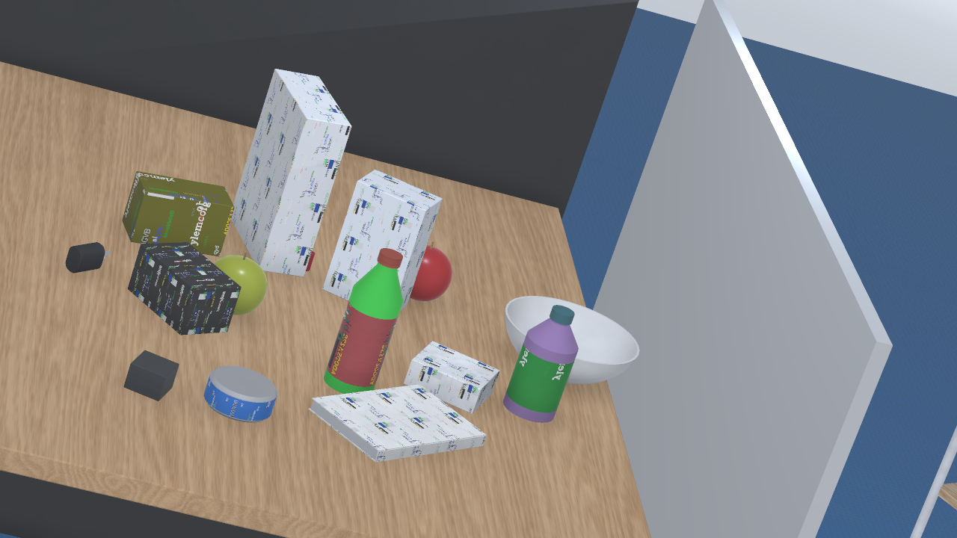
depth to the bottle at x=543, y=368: 3.9 m.
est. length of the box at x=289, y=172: 0.3 m.
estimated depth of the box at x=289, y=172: 4.0 m.
